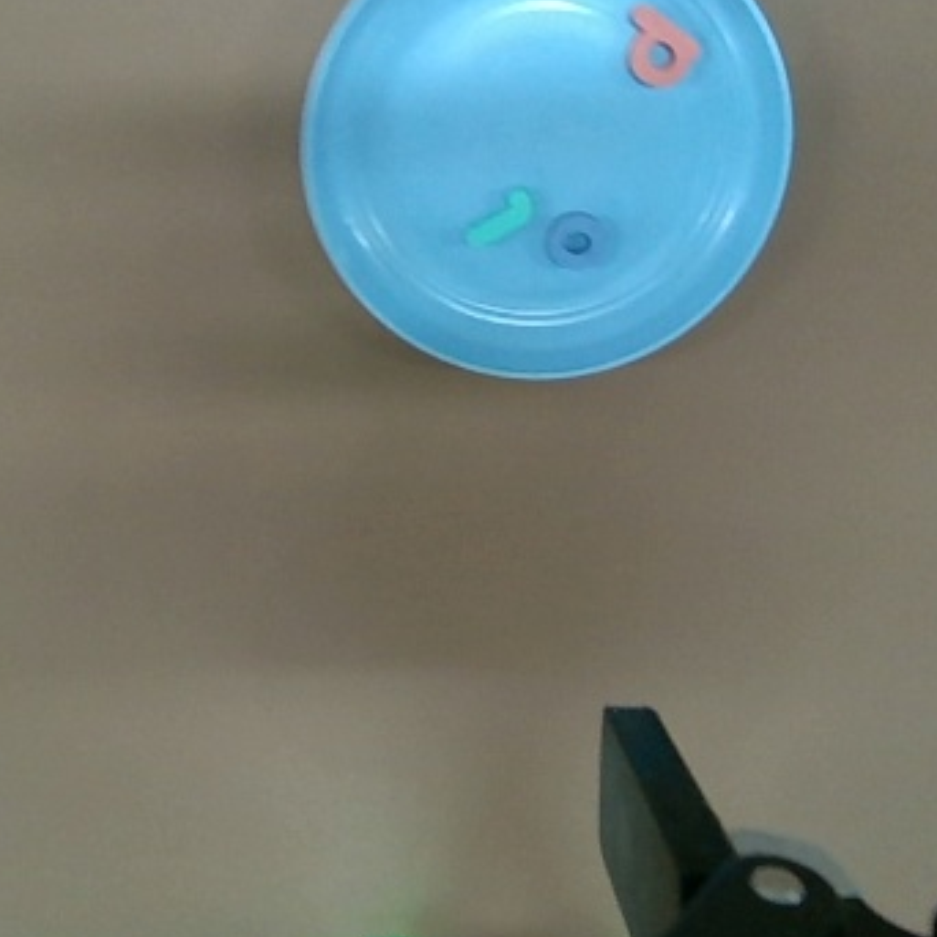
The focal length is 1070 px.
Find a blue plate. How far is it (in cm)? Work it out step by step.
Position in the image: (549, 127)
Endpoints: (302, 138), (790, 138)
Size in pixels = 790 − 302 = 488 px
True size ≈ 19.7 cm
Distance = focal length × true size ÷ size in pixels = 1070 × 19.7 ÷ 488 = 43.2 cm
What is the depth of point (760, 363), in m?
0.48
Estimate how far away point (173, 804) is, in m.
0.60
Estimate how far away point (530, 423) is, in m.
0.50
